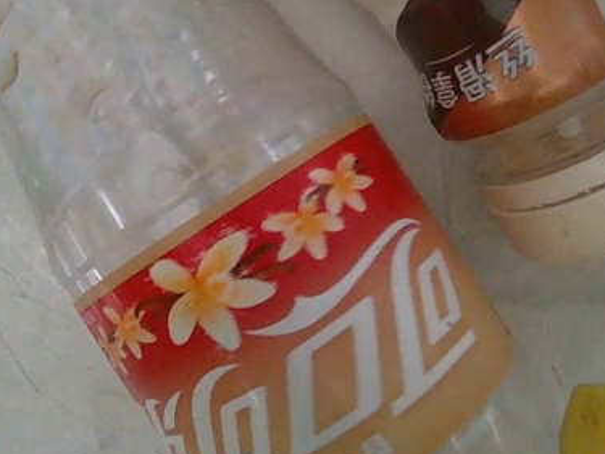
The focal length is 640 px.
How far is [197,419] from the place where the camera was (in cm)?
9.1

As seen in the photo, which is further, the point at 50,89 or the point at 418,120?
the point at 418,120

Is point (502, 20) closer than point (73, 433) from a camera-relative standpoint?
Yes

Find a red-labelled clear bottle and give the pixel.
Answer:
(300,341)

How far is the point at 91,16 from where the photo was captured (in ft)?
0.316

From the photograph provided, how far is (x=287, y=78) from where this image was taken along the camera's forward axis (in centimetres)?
9.5

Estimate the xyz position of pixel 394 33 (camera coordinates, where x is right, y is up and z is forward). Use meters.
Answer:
(0.016, 0.033, 0.107)

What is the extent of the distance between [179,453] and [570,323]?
0.088 meters

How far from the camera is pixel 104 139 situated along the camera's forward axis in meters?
0.095

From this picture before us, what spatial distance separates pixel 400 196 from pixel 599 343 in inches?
2.91

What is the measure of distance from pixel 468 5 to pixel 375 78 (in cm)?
4.4

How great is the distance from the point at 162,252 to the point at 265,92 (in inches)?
1.10

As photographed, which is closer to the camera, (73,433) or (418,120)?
(418,120)

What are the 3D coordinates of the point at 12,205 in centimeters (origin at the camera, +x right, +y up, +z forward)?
(-7.5, 0.5, 15.9)

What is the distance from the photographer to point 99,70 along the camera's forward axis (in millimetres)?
96

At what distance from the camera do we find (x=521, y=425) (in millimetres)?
145

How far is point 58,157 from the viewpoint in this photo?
0.321 feet

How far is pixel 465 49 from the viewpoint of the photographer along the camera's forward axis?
10.0cm
